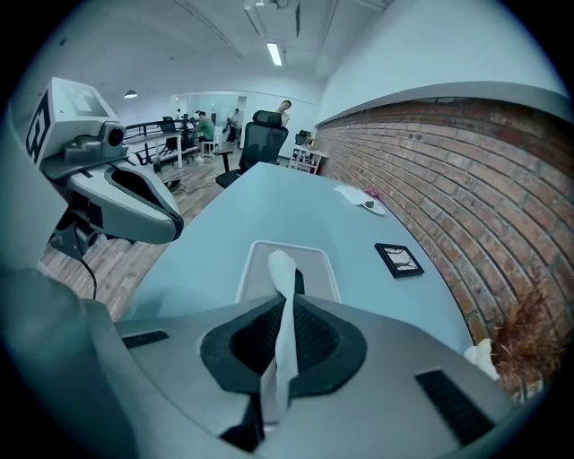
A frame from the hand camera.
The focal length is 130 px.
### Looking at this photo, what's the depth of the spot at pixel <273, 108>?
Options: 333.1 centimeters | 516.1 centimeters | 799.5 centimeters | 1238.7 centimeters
333.1 centimeters

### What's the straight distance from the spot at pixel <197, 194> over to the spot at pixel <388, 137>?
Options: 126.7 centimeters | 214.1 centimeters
214.1 centimeters

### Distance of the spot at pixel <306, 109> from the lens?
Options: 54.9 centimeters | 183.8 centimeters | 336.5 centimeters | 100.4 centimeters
336.5 centimeters

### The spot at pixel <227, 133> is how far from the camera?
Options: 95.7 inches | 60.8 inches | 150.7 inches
150.7 inches

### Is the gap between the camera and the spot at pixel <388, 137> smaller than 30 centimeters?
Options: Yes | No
No

